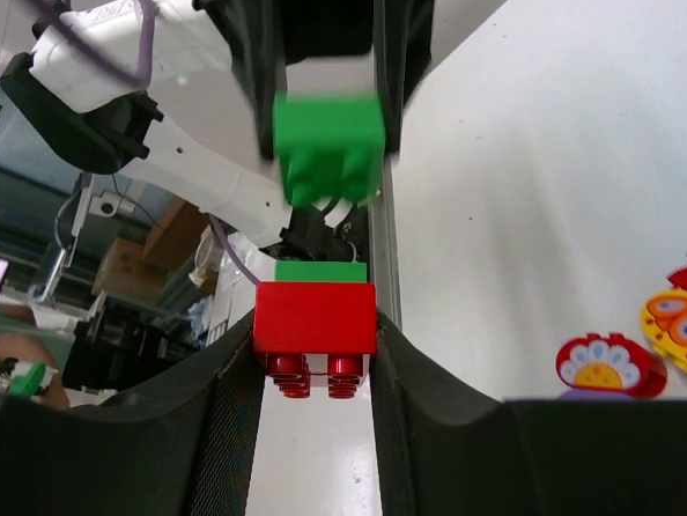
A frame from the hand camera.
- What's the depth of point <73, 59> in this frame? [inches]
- Depth: 13.2 inches.
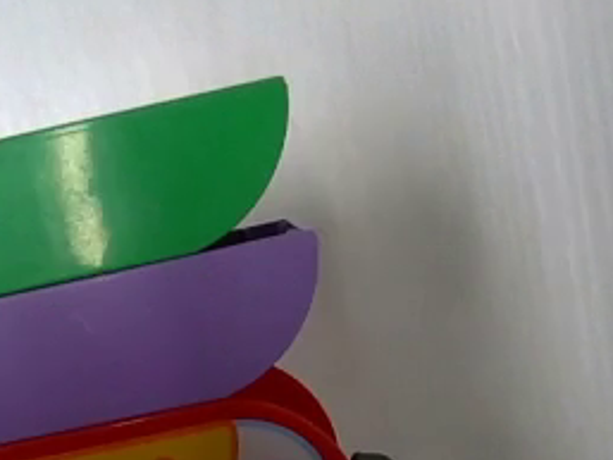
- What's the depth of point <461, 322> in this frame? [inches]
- Depth: 8.8 inches.
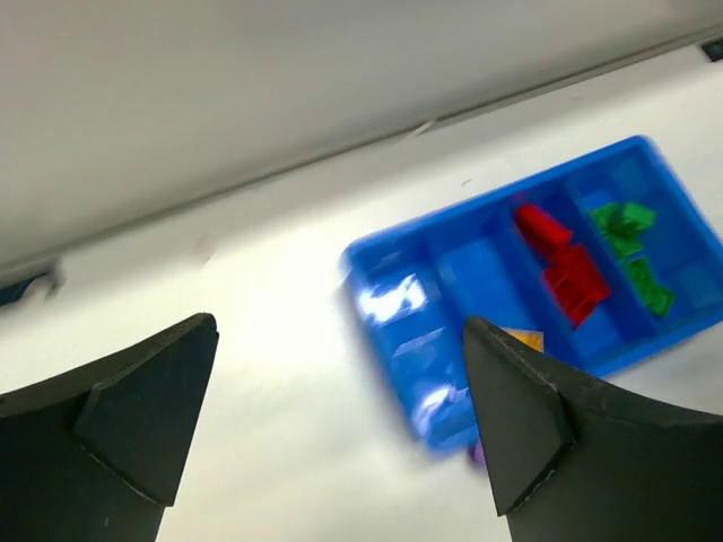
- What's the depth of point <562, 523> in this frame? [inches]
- Depth: 3.1 inches.
